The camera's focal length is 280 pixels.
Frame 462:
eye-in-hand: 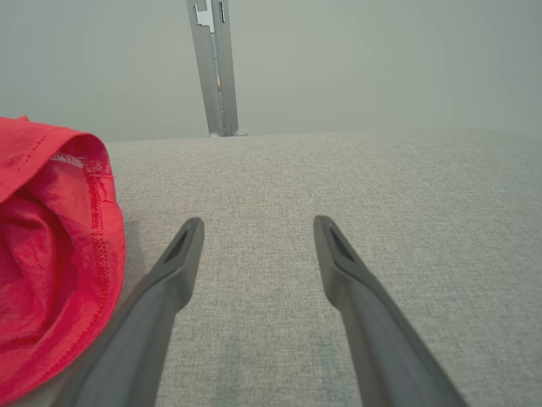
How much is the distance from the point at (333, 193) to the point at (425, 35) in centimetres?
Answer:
54.4 cm
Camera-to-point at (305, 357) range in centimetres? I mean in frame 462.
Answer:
14.2 cm
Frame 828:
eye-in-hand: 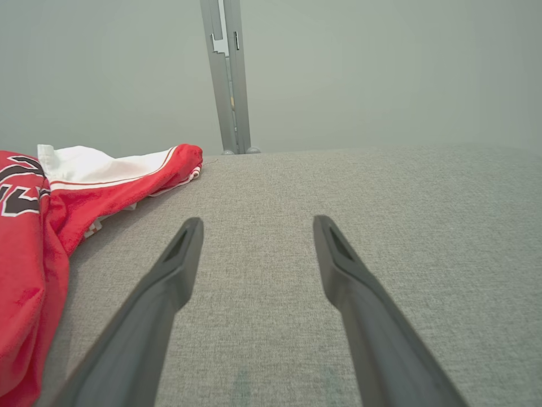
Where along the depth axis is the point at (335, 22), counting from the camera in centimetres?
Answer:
57.9 cm
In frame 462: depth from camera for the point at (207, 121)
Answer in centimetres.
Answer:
66.4 cm
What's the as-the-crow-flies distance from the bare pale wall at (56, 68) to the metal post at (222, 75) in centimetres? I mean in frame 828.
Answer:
38.3 cm
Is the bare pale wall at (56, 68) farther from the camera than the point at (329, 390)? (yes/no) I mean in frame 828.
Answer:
yes
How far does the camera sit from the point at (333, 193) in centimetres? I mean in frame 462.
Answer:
25.0 cm
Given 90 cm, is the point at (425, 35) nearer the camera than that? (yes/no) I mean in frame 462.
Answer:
yes
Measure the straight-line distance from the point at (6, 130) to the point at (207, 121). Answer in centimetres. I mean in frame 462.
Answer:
54.3 cm
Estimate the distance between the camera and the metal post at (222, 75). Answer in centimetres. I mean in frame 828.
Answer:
62.2 cm
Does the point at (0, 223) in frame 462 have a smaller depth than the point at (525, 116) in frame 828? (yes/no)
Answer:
yes
